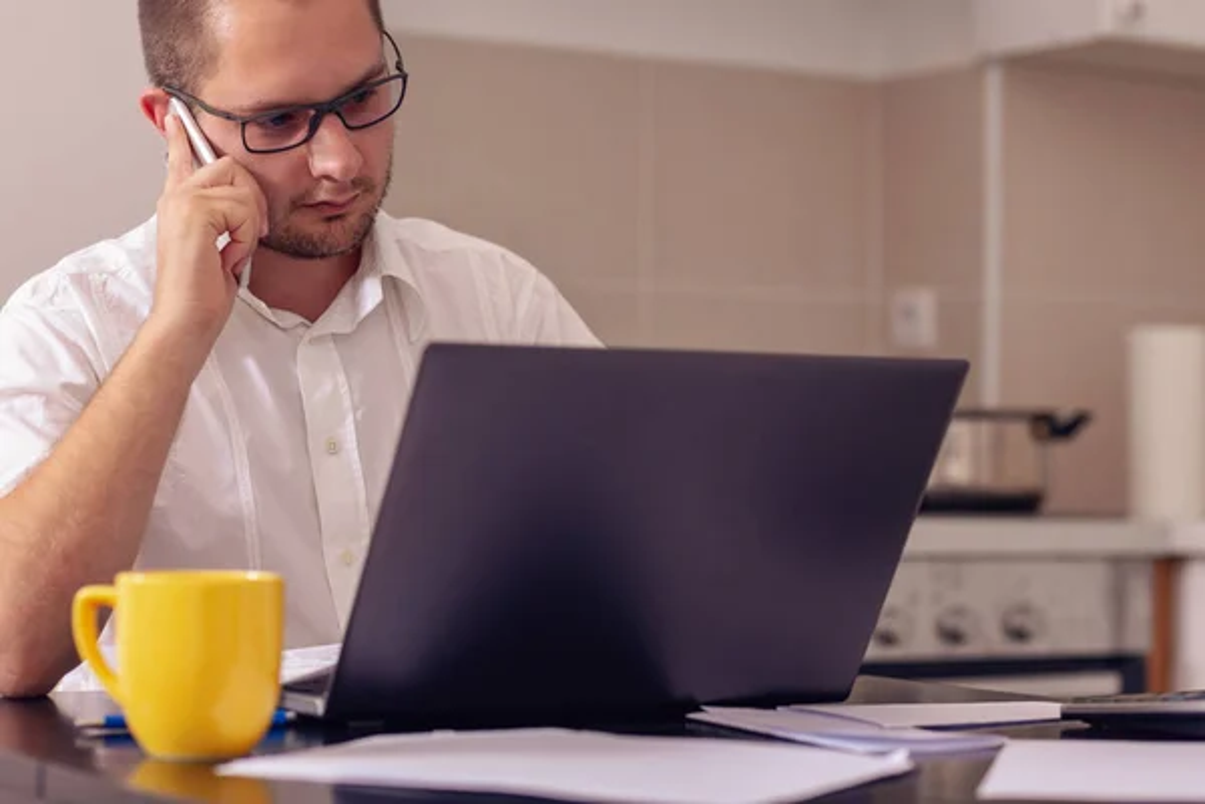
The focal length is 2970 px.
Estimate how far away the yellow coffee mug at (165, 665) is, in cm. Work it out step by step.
Edges: (73, 637), (283, 637)
Real size ≈ 14.7 cm
Size in the image = 283 - 73 = 210 px
Distance from the camera = focal length * real size / size in the image = 2970 * 14.7 / 210 = 207.9 cm
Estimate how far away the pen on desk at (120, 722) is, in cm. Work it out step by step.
Edges: (78, 723), (295, 717)
Real size ≈ 16.7 cm
Size in the image = sqrt((295 - 78)^2 + (723 - 717)^2) = 217 px
Distance from the camera = focal length * real size / size in the image = 2970 * 16.7 / 217 = 228.6 cm
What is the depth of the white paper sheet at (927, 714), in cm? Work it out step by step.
Edges: (792, 708), (1062, 703)
Real size ≈ 21.6 cm
Size in the image = sqrt((1062 - 792)^2 + (708 - 703)^2) = 270 px
Distance from the camera = focal length * real size / size in the image = 2970 * 21.6 / 270 = 237.6 cm
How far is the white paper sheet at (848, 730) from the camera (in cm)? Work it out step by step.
Edges: (690, 713), (985, 749)
Real size ≈ 22.5 cm
Size in the image = sqrt((985 - 690)^2 + (749 - 713)^2) = 297 px
Distance from the camera = focal length * real size / size in the image = 2970 * 22.5 / 297 = 225.0 cm
